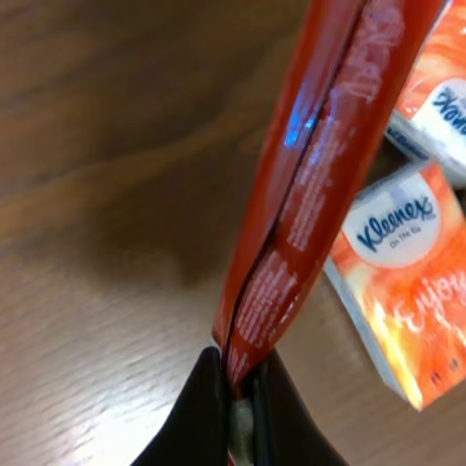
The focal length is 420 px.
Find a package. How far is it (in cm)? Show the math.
Location: (407, 267)
Edge pixels: (367, 189), (465, 376)
Apparent span = √((465 − 367)² + (376 − 189)²) = 211 px
Real span ≈ 7.5 cm
Depth = focal length × real span ÷ apparent span = 420 × 7.5 ÷ 211 = 14.9 cm
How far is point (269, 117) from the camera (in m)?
0.165
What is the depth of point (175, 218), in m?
0.159
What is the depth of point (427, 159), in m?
0.151
